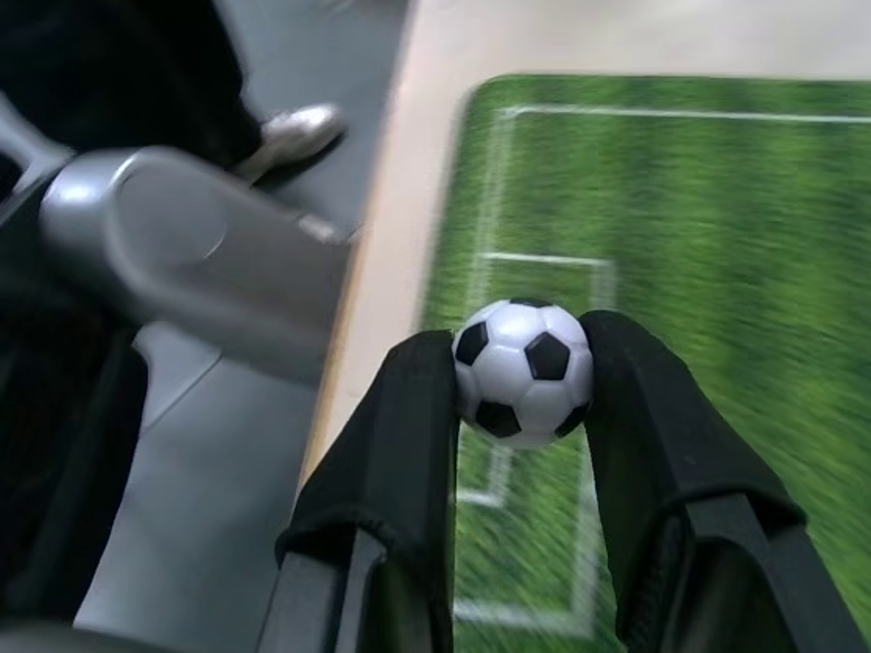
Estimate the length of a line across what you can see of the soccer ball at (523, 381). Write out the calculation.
Physical span ≈ 2.0 cm
Edge pixels: (523, 303), (523, 446)
Apparent span = 446 - 303 = 143 px
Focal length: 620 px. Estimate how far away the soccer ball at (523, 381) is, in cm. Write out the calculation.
Depth = focal length · physical span / apparent span = 620 · 2.0 / 143 = 8.7 cm
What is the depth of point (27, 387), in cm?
24.6
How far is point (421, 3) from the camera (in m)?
0.201
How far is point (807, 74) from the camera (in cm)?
16.5
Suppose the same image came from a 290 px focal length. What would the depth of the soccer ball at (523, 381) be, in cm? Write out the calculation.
Depth = focal length · physical span / apparent span = 290 · 2.0 / 143 = 4.1 cm
